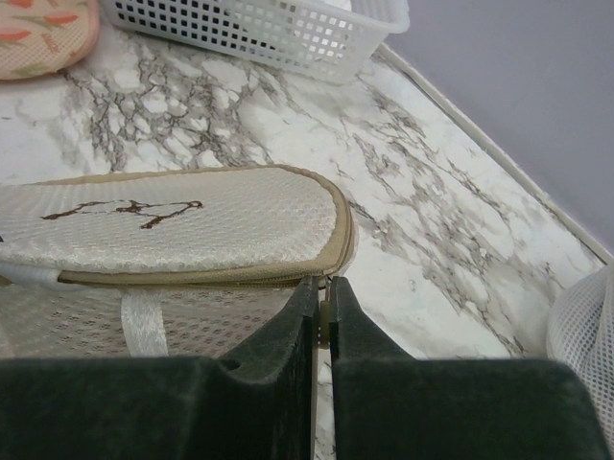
<question>i need the depth for the zip located at (223, 276)</question>
<answer>14.4 cm</answer>
<question>Looking at this photo, what's the depth of the spot at pixel (53, 175)?</question>
<answer>33.9 cm</answer>
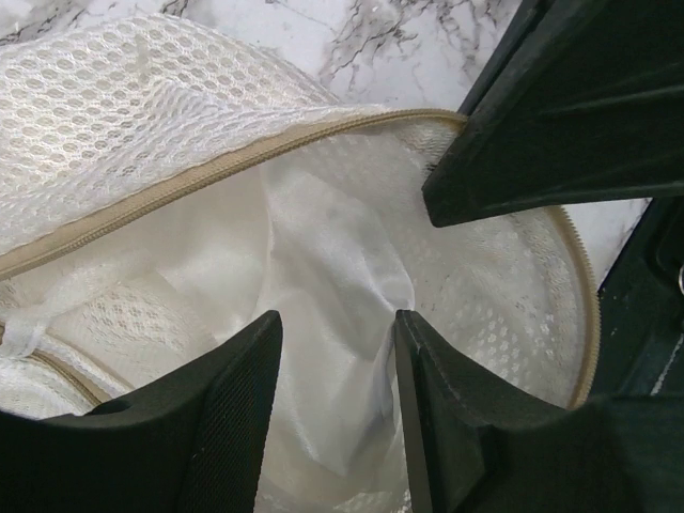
<question>i need the depth for the bra located at (330, 234)</question>
<answer>14.4 cm</answer>
<question>Looking at this photo, what's the depth of the spot at pixel (313, 161)?</question>
<answer>13.5 cm</answer>
